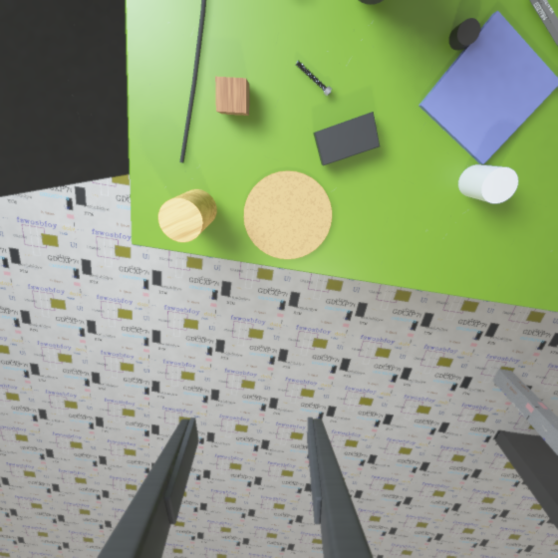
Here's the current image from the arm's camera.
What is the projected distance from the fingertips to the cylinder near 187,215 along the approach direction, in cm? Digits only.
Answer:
22.7
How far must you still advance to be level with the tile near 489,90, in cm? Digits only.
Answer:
28.1
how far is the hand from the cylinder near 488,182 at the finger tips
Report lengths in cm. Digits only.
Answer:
32.6
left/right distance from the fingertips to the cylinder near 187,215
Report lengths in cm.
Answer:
left 8.0
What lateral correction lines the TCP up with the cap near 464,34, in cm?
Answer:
right 17.4
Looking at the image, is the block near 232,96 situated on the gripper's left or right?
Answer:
left
